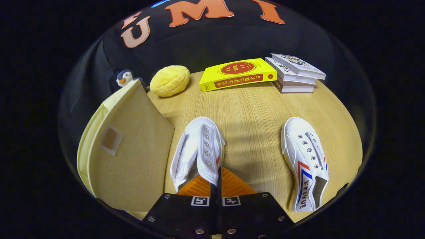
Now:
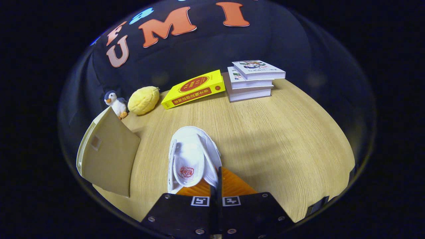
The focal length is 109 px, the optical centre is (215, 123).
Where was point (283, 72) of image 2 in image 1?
[324, 74]
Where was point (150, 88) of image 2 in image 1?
[181, 67]
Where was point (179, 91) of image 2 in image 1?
[221, 73]
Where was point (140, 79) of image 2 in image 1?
[160, 59]
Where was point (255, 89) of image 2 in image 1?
[302, 84]
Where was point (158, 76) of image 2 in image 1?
[184, 57]
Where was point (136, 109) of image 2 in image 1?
[162, 90]
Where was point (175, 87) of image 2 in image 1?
[211, 69]
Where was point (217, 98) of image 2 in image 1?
[266, 86]
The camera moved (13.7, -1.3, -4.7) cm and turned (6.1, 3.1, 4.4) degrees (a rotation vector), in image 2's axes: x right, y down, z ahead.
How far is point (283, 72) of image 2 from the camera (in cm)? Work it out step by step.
Match in image 1: (324, 74)
Lens distortion: too large to triangulate
Estimated depth ≈ 29.4 cm
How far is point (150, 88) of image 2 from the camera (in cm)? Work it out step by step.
Match in image 1: (181, 67)
Lens distortion: too large to triangulate
Estimated depth ≈ 42.5 cm
